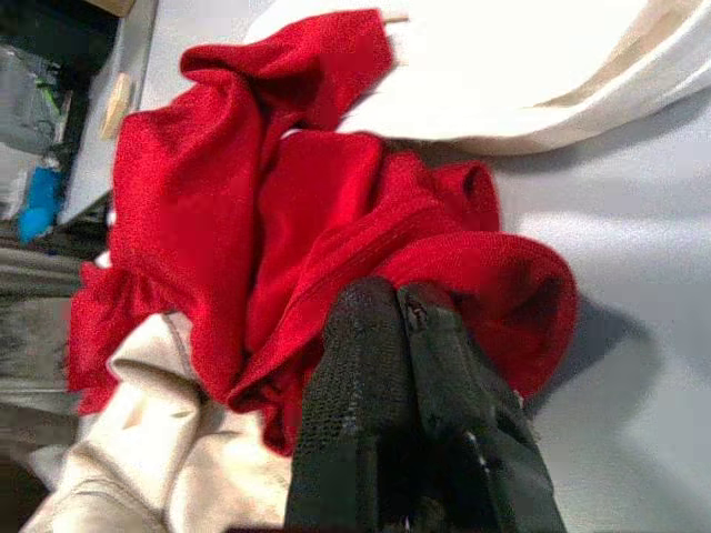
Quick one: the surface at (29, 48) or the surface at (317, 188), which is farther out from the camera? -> the surface at (29, 48)
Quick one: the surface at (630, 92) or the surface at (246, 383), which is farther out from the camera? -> the surface at (246, 383)
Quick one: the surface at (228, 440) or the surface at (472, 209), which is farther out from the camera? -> the surface at (228, 440)
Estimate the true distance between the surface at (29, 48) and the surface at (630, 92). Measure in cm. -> 115.4 centimetres
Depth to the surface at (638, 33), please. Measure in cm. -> 10.1 centimetres
